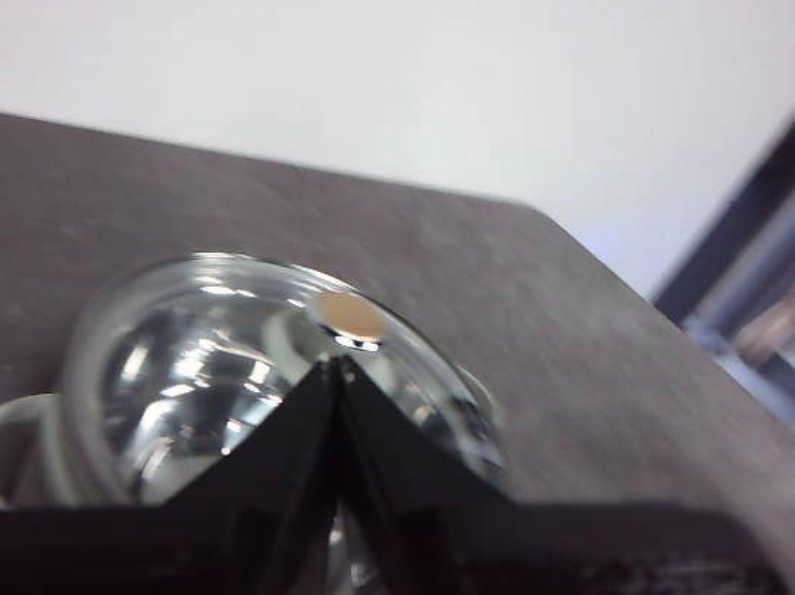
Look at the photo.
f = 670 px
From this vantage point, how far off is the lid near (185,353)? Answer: The lid near (185,353) sits about 40.2 cm away.
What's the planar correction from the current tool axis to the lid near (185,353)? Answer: To line the gripper up with the lid near (185,353) in its own frame, it should move 9.0 cm to the left and 13.1 cm down.
